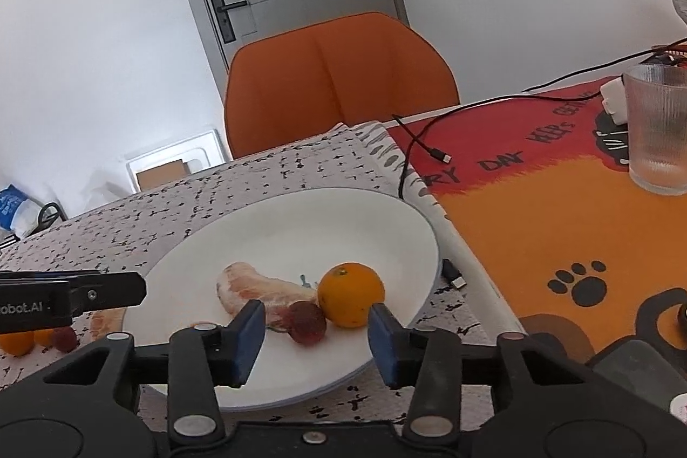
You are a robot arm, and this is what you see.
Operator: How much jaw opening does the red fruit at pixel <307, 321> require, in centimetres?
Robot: 2.1 centimetres.
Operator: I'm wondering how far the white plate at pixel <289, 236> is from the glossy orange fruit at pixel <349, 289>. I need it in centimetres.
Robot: 11.1 centimetres.
